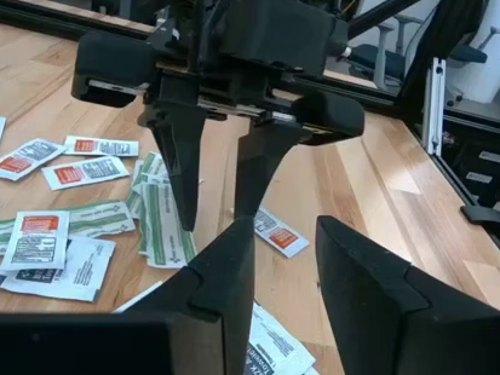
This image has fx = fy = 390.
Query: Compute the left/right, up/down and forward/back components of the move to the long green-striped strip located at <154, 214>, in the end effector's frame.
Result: 85mm left, then 80mm down, then 173mm forward
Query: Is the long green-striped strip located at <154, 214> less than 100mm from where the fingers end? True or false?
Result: False
